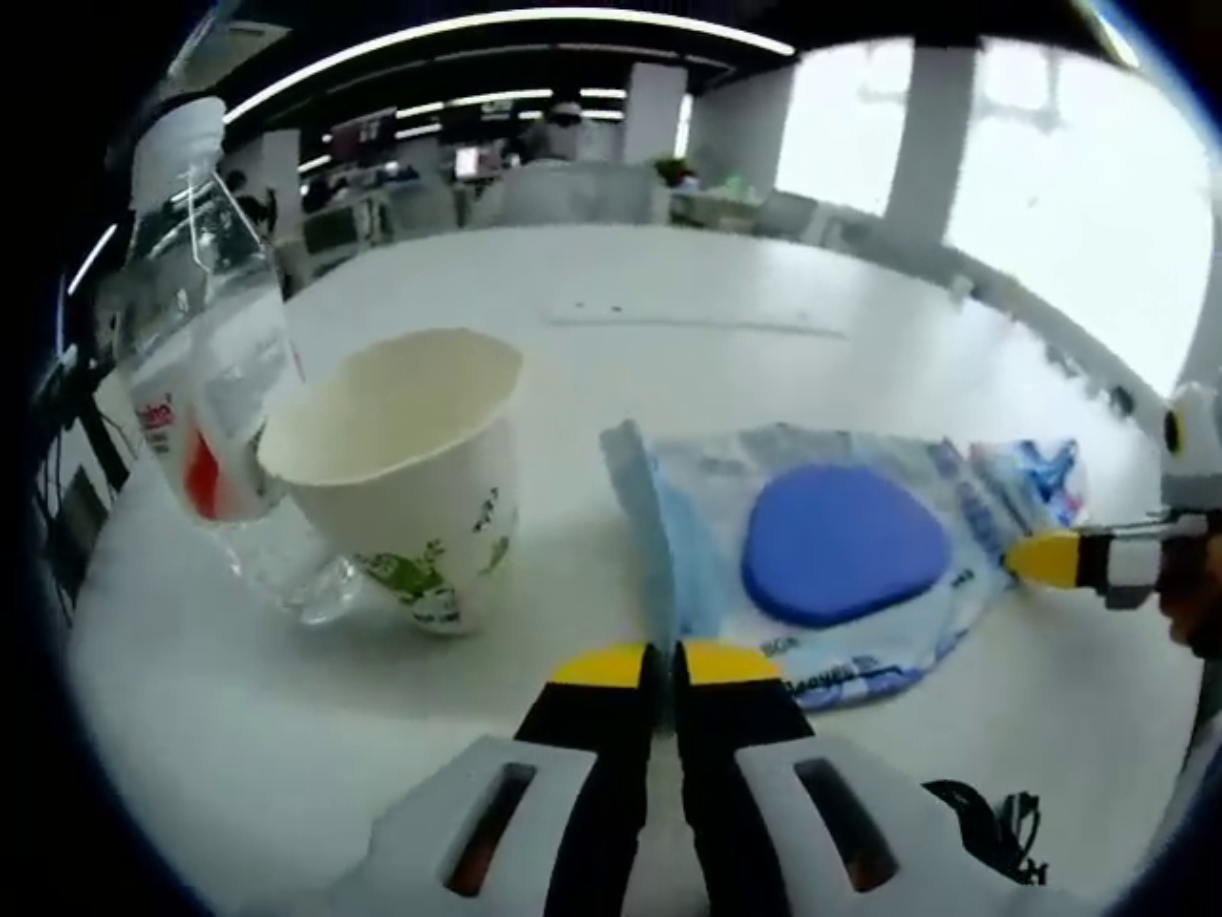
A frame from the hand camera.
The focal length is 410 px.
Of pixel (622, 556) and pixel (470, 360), pixel (622, 556) is lower.
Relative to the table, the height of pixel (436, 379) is 7.1 cm.
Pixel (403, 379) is 7.2 cm above the table.
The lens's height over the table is 12.9 cm.
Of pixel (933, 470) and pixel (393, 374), pixel (933, 470) is lower.
